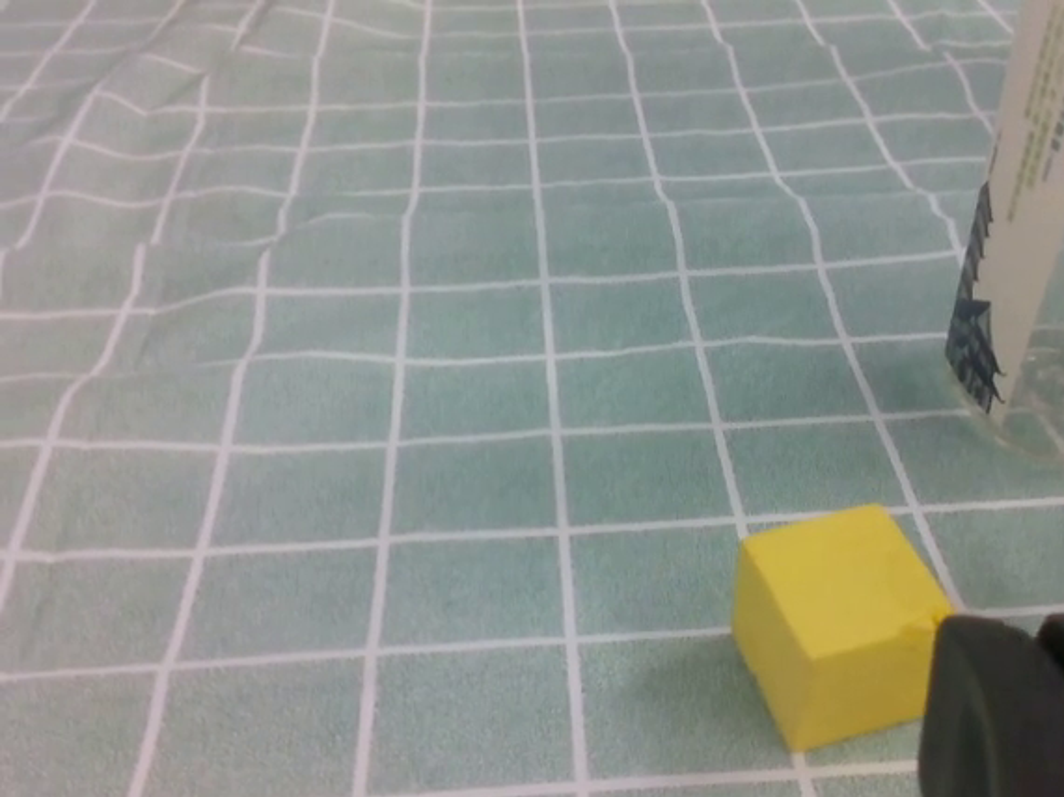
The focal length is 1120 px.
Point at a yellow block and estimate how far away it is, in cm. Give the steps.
Position in the image: (833, 624)
Edges: (814, 519), (874, 732)
Apparent size = √((874 − 814)² + (732 − 519)²) = 221 px
Real size ≈ 4.9 cm
Depth = focal length × real size / apparent size = 1120 × 4.9 / 221 = 24.8 cm
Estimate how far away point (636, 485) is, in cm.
31.3
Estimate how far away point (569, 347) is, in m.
0.36
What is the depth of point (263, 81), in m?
0.52
